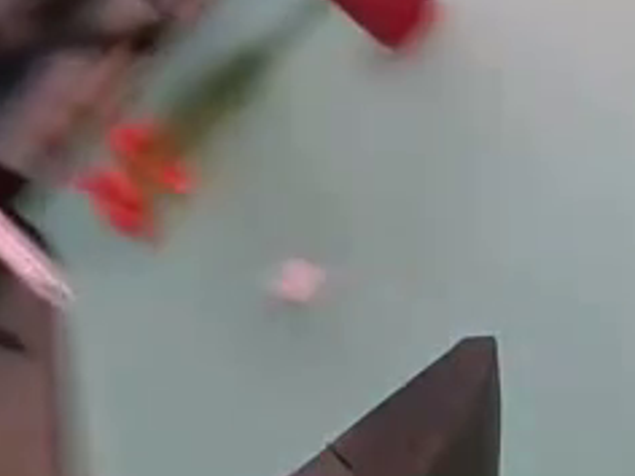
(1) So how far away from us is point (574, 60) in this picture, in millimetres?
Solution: The camera is 469 mm from point (574, 60).
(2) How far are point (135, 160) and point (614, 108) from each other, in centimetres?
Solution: About 43.6 cm, straight-line.
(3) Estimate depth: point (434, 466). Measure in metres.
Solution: The depth is 0.070 m.
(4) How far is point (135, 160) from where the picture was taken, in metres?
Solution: Estimated at 0.755 m.
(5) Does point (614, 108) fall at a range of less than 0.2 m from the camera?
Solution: Nope
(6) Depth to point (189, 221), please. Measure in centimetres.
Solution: Maybe 70.0 cm.
